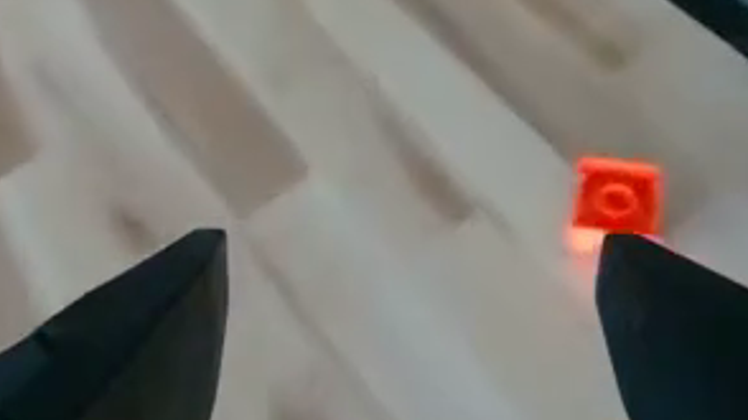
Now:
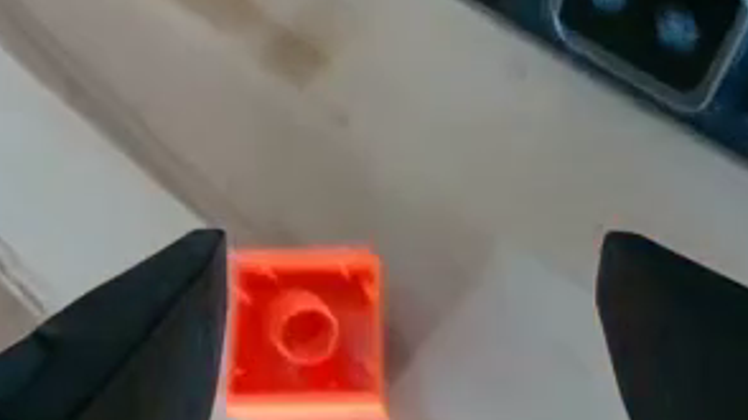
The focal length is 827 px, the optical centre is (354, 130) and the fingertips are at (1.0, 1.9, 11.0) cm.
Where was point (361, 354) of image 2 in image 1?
[648, 220]
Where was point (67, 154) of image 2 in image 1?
[465, 93]
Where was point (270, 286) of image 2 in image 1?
[599, 176]
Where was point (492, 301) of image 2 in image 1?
[722, 208]
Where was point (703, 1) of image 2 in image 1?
out of view
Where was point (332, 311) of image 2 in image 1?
[634, 194]
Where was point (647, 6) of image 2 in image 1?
out of view
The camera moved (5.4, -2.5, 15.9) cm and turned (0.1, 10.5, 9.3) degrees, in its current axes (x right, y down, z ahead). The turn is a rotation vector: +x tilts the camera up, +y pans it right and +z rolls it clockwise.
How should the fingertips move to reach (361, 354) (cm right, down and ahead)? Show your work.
Match in image 1: (648, 220)
Lens distortion: small
With the camera's turn undone = (648, 220) rotated by (-0.1, -10.5, -9.3) degrees = (497, 183)
Disparity in y = 183 − 354 = -171 px
Pixels from centre = 183 − 130 = 53 px
Depth = (focal length × move down − pixels from centre × move ahead) ÷ disparity = (827 × (-2.5) − 53 × 15.9) ÷ (-171) = (-2067.5 − 842.7) ÷ (-171) = -2910.2 ÷ (-171) = 17.0 cm
Right of the camera = (x − centre x) × depth ÷ focal length = (361 − 354) × 17.0 ÷ 827 = 0.1 cm
Down from the camera = (y − centre y) × depth ÷ focal length = (354 − 130) × 17.0 ÷ 827 = 4.6 cm
From the fingertips = (right, down, depth) − fingertips = (0.1, 4.6, 17.0) − (1.0, 1.9, 11.0) = (-0.9, 2.7, 6.0) cm
Would closing now pinch that exact spot? no
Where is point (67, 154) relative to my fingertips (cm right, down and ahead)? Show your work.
Match in image 1: (465, 93)
Lens distortion: small
With the camera's turn undone = (465, 93) rotated by (-0.1, -10.5, -9.3) degrees = (306, 90)
Disparity in x = 306 − 67 = 239 px
Pixels from centre = 306 − 354 = -48 px
Depth = (focal length × move right − pixels from centre × move ahead) ÷ disparity = (827 × 5.4 − (-48) × 15.9) ÷ 239 = (4465.8 − (-763.2)) ÷ 239 = 5229 ÷ 239 = 21.9 cm
Right of the camera = (x − centre x) × depth ÷ focal length = (67 − 354) × 21.9 ÷ 827 = -7.6 cm
Down from the camera = (y − centre y) × depth ÷ focal length = (154 − 130) × 21.9 ÷ 827 = 0.6 cm
From the fingertips = (right, down, depth) − fingertips = (-7.6, 0.6, 21.9) − (1.0, 1.9, 11.0) = (-8.6, -1.3, 10.9) cm
Would closing now pinch that exact spot? no
